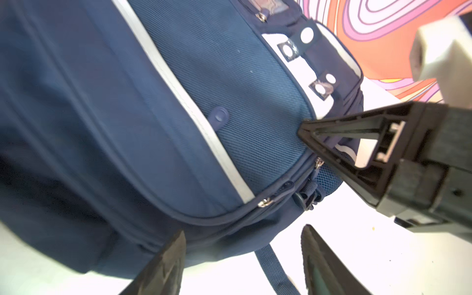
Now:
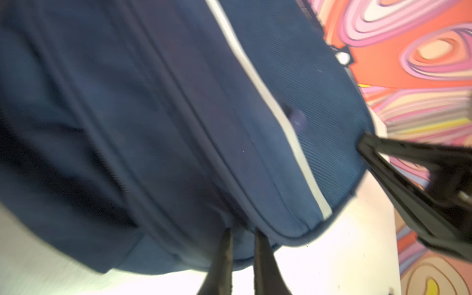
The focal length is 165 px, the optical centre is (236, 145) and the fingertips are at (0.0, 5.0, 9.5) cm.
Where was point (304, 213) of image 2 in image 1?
[221, 198]
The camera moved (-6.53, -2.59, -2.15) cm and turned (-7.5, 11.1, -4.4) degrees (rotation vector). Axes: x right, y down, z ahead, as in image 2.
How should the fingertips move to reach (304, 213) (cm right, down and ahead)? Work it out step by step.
In image 1: (221, 198)
Lens distortion: small
Corrected for the turn = (221, 198) rotated by (7.5, -11.1, 4.4) degrees = (186, 174)
Parallax in x = 186 - 304 = -118 px
Pixels from centre = 186 - 236 = -50 px
Depth = (focal length * move right - pixels from centre * move ahead) / parallax = (165 * (-6.53) - (-50) * (-2.15)) / (-118) = (-1077.45 - 107.5) / (-118) = -1184.95 / (-118) = 10.0 cm
Right of the camera ~ 4.2 cm
Down from the camera ~ 3.9 cm
Offset = (right, down, depth) - fingertips = (4.2, 3.9, 10.0) - (0.0, 5.0, 9.5) = (4.2, -1.1, 0.5) cm
If I closed now, would that point be between the fingertips? maybe
